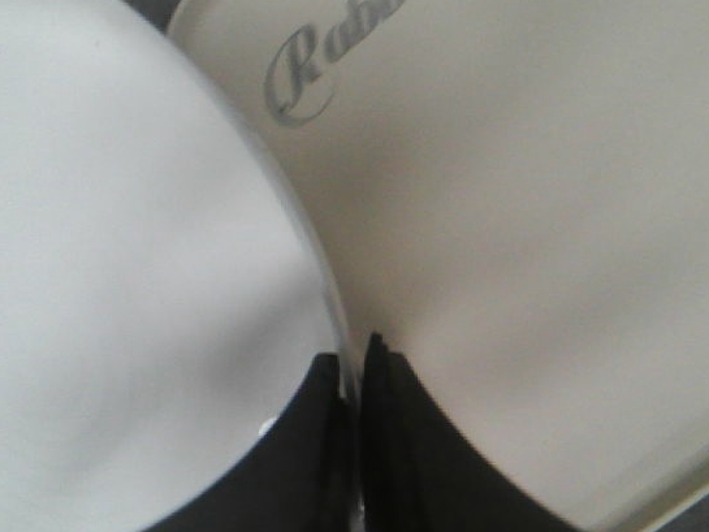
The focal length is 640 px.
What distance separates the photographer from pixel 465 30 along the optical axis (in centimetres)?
23.9

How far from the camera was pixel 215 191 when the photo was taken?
0.15m

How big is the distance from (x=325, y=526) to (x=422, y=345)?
17.6 cm

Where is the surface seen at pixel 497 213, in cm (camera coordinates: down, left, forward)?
(-1.9, -5.3, 23.5)

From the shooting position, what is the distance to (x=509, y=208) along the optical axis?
23.4cm

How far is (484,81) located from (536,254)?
6.7cm

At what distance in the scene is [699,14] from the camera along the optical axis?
22.2 centimetres

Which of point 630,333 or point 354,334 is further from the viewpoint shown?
point 354,334

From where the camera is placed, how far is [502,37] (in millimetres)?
237

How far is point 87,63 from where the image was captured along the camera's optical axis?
149 mm

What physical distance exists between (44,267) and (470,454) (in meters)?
0.12

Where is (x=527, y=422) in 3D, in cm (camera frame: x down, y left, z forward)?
(5.7, -6.3, 23.3)

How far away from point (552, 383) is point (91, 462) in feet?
0.50

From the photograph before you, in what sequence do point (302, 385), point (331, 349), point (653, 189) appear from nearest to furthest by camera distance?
point (302, 385) → point (331, 349) → point (653, 189)

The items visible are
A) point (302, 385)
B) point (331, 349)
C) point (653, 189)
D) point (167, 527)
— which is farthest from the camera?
point (653, 189)

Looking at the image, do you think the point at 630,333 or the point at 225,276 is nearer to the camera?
the point at 225,276

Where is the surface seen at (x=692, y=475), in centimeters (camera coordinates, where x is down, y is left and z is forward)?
(7.2, -11.7, 22.2)

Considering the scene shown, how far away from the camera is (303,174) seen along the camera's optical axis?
0.819 ft

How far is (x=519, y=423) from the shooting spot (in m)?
0.23

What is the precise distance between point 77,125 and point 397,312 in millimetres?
132

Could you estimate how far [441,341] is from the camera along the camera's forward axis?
0.783 feet

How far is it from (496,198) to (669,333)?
76 millimetres

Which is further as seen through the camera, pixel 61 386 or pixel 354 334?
pixel 354 334
